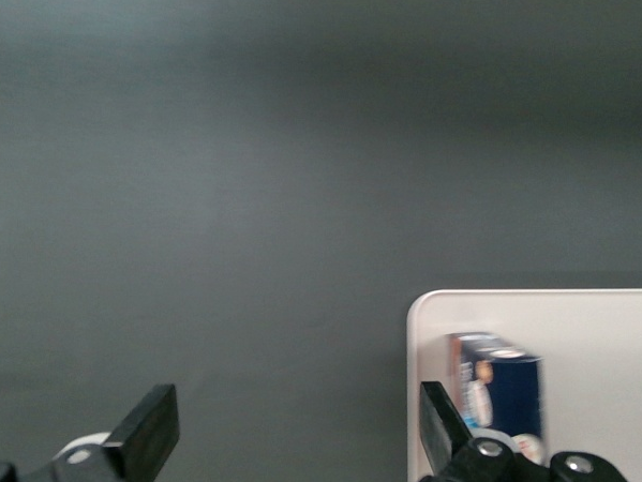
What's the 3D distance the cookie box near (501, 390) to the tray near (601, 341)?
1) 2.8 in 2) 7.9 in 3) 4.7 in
2)
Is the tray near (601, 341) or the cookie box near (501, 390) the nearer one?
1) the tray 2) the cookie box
2)
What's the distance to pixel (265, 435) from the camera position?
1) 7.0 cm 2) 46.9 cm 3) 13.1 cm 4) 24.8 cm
2)
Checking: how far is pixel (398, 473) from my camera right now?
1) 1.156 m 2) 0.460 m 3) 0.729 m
2)
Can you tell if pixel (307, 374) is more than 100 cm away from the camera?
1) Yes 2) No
2)
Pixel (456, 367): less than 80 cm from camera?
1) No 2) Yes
2)
